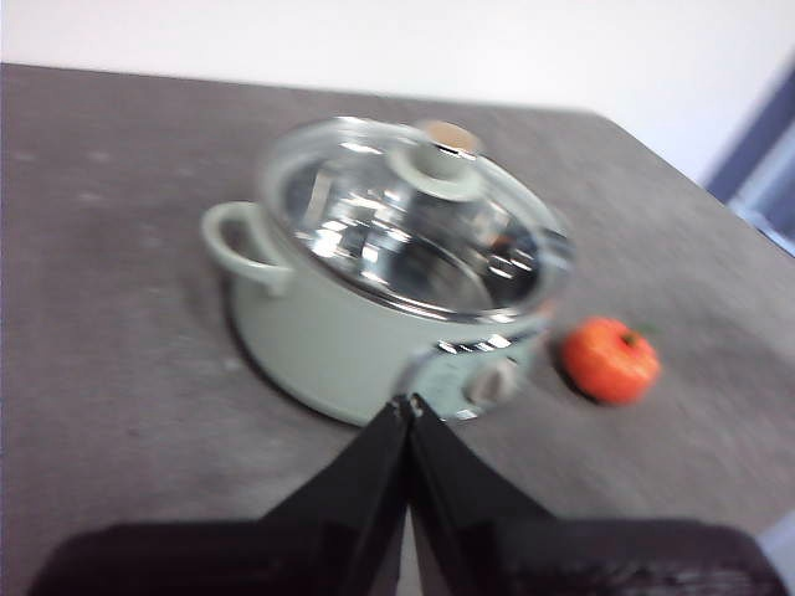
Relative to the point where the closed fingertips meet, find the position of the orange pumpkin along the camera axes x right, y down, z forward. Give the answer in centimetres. (17.9, 2.7, 36.1)
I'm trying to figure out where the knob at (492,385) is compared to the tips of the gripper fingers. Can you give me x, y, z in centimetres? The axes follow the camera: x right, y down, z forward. (5.6, 3.0, 23.7)
